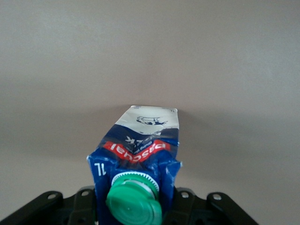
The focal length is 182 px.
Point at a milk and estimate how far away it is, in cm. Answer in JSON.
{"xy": [140, 145], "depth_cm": 14.4}
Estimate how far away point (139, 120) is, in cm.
21.4
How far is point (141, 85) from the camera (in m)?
0.305
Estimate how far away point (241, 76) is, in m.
0.299
